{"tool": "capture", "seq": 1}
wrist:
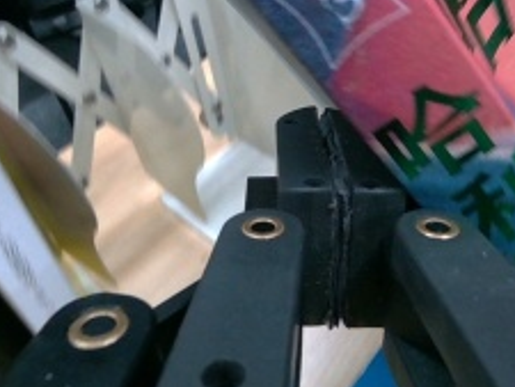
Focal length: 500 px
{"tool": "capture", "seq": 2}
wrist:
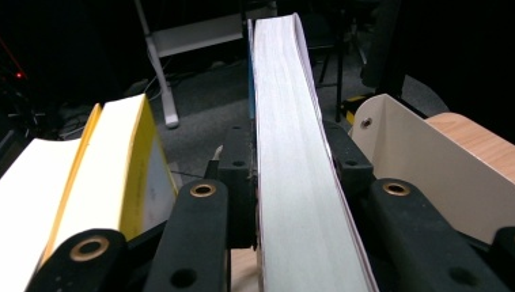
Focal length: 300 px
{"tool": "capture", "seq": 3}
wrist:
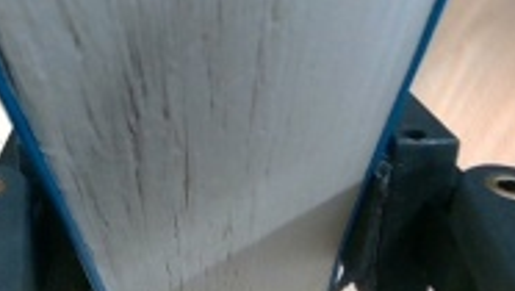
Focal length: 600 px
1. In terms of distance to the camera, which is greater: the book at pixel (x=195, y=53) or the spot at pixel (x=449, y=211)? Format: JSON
{"estimate": "spot at pixel (x=449, y=211)"}
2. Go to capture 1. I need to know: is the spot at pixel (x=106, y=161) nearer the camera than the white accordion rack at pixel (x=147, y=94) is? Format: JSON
{"estimate": false}
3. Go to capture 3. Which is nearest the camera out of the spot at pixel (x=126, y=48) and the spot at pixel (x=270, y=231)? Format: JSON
{"estimate": "spot at pixel (x=126, y=48)"}
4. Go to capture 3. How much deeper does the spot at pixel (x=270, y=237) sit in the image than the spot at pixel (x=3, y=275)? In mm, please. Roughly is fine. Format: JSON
{"estimate_mm": 24}
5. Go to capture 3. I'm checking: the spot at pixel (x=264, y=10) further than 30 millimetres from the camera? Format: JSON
{"estimate": true}
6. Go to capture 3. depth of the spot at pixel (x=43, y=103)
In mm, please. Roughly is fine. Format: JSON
{"estimate_mm": 57}
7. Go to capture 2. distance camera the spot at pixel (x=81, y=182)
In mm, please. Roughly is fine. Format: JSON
{"estimate_mm": 98}
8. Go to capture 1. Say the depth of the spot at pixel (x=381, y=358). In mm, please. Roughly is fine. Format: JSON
{"estimate_mm": 236}
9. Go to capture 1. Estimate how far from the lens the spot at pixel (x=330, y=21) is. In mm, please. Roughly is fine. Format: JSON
{"estimate_mm": 98}
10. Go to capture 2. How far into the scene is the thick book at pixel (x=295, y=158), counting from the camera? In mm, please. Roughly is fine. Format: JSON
{"estimate_mm": 85}
